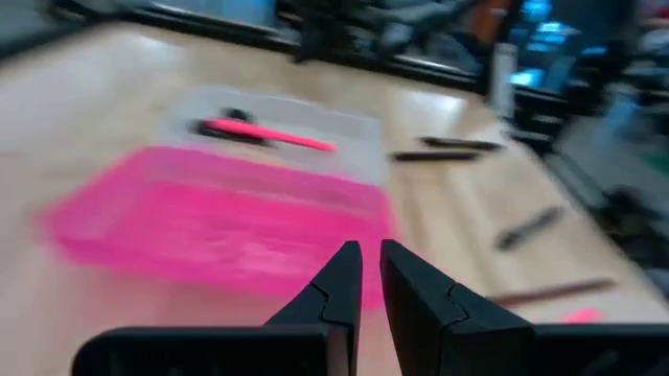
(1) Tell me the distance from the viewpoint to the pink pen at (231,125). Answer in inches.
Solution: about 13.9 inches
(2) Which way, and how far, should the hand shift sideways to be centered on the pink pen at (231,125), in inches?
Solution: 4.8 inches to the left
